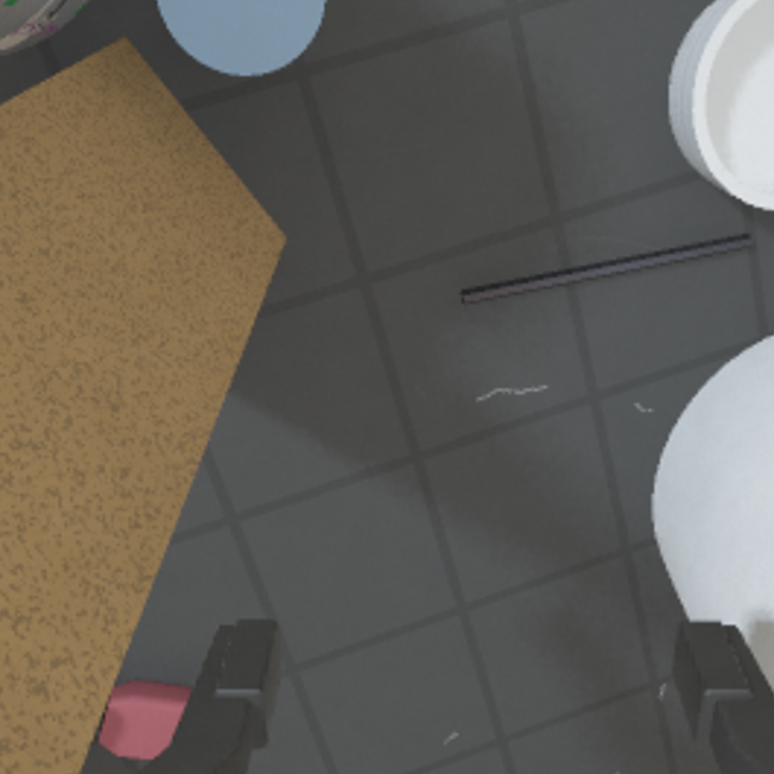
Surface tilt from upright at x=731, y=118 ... 90 deg
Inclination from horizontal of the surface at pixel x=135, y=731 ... 2 deg
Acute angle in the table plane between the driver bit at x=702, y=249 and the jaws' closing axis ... 8 deg
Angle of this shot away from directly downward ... 23 deg
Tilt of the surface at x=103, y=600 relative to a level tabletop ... 75 deg
